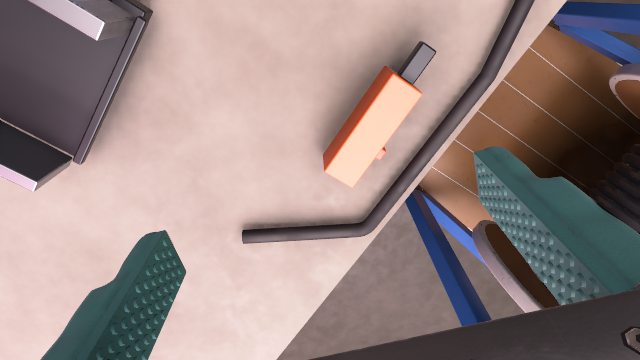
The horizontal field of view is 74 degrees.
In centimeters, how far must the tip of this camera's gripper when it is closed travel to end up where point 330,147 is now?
27.7

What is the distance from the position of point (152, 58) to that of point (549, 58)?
90.2 centimetres

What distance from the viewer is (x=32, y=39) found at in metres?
0.368

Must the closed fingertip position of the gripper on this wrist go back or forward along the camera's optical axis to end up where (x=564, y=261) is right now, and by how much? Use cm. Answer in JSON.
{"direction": "back", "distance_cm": 5.9}

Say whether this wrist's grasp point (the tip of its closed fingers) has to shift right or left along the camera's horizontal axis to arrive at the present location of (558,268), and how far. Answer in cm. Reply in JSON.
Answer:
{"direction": "right", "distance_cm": 5.3}

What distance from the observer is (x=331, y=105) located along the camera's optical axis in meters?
0.420

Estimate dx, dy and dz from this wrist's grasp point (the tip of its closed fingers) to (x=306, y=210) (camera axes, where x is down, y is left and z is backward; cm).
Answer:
(2.1, 1.5, -31.5)

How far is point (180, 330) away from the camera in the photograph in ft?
1.748

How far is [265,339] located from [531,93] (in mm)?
835

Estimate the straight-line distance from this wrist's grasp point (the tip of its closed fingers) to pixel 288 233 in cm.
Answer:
31.4

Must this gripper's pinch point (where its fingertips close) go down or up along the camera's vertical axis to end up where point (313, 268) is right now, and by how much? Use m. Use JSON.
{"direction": "down", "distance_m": 0.092}

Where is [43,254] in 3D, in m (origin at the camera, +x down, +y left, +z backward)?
(0.085, 0.315, -0.482)

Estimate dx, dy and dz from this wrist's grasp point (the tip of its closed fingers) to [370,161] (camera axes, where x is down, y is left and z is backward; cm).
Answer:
(-3.0, -4.7, -24.5)

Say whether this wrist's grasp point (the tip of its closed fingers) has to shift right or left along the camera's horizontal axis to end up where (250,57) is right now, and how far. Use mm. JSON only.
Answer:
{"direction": "left", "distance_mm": 66}

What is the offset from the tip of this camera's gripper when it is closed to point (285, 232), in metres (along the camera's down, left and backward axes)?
(0.045, 0.038, -0.309)

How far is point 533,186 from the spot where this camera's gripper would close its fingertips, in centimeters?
7.0

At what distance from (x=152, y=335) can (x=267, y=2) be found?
0.326 meters

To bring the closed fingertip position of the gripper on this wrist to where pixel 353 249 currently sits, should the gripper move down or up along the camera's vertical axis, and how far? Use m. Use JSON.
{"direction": "down", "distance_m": 0.068}

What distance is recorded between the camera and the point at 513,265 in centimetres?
79.8

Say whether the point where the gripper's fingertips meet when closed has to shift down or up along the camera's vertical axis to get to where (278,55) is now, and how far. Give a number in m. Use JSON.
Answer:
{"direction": "up", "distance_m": 0.130}
